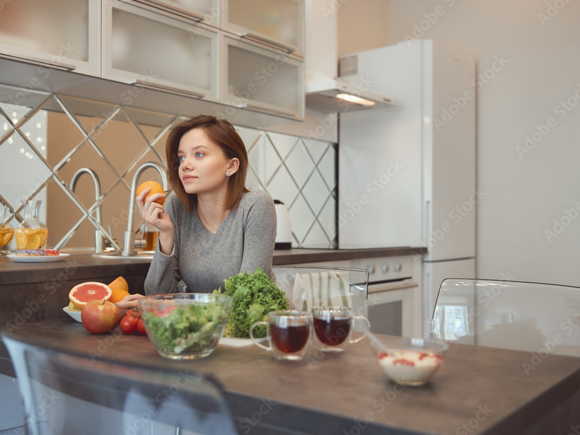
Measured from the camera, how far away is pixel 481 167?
3.73 meters

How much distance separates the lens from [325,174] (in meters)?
3.68

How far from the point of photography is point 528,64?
11.6 ft

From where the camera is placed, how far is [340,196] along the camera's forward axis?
3.72 metres

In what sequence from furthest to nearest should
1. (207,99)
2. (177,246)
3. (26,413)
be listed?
(207,99), (177,246), (26,413)

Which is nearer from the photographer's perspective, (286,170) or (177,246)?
(177,246)

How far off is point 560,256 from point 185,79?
97.9 inches

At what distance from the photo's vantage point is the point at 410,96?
337cm

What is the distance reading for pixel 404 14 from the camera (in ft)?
13.4

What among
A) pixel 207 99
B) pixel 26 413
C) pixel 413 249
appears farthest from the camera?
pixel 413 249

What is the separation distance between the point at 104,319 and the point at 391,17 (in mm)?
3630

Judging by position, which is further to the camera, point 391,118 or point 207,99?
point 391,118

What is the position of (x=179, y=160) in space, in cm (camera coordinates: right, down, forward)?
(-36, -19, 177)

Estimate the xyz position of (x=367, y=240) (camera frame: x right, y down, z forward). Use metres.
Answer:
(0.50, 0.15, 3.56)

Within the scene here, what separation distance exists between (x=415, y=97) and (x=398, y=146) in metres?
0.31

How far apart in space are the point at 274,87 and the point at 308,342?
2.00 metres

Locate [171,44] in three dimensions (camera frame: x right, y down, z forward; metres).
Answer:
(-0.49, -0.71, 2.27)

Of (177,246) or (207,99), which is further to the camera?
(207,99)

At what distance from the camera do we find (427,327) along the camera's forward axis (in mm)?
3230

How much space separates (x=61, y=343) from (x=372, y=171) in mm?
2672

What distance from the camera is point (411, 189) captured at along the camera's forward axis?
3353 mm

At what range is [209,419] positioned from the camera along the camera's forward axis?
0.74 meters

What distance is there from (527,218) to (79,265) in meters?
2.87
